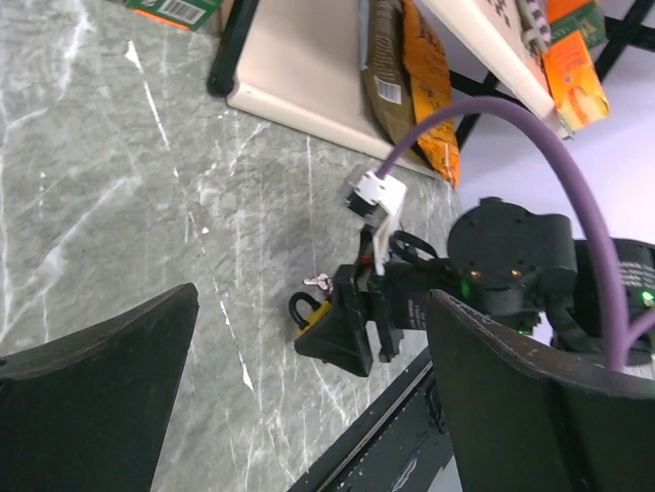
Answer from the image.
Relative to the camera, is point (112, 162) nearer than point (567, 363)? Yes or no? No
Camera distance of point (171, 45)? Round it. Around 37 cm
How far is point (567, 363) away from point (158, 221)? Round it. Around 32 cm
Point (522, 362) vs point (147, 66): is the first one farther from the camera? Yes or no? No
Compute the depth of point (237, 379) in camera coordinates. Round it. Around 36 cm
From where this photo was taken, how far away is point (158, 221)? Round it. Around 33 cm
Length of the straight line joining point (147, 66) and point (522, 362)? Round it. Around 38 cm
